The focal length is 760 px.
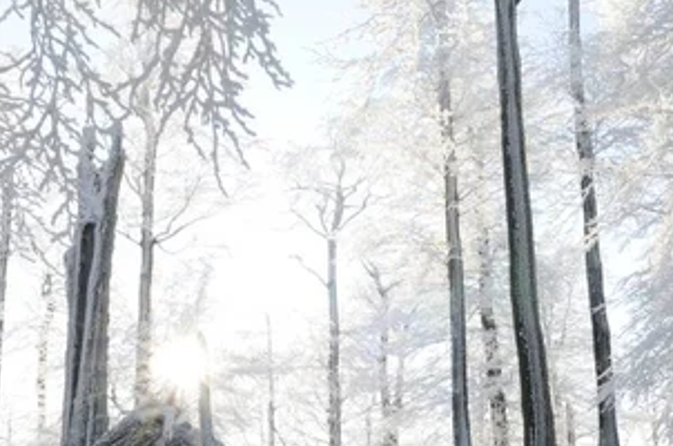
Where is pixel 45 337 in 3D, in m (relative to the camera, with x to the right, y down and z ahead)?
(-7.76, 3.10, 20.25)

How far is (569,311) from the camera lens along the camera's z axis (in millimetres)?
22225

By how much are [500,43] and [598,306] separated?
5047 millimetres

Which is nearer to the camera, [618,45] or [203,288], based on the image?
[618,45]

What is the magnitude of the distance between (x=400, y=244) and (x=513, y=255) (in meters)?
6.92

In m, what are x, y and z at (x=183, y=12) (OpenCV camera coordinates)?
(-0.62, -0.85, 3.24)

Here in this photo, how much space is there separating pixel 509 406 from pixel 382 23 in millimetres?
9988

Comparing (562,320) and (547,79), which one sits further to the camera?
(562,320)

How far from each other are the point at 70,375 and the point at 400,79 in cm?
869

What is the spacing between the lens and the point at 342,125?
1615 cm

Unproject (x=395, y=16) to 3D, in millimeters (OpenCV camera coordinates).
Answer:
(1038, -3535, 13726)

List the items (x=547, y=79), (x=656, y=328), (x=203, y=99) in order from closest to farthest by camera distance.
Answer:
1. (x=203, y=99)
2. (x=656, y=328)
3. (x=547, y=79)

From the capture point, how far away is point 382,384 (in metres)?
20.1

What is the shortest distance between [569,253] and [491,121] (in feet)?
14.2

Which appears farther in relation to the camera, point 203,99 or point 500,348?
point 500,348

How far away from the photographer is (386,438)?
61.1ft

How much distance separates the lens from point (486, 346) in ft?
52.9

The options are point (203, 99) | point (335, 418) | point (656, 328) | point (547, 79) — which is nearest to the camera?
point (203, 99)

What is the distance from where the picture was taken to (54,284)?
18998 millimetres

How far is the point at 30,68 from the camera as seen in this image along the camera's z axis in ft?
12.1

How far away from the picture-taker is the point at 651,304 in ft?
27.1

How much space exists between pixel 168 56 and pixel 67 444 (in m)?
7.18

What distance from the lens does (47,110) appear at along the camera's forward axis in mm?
3649
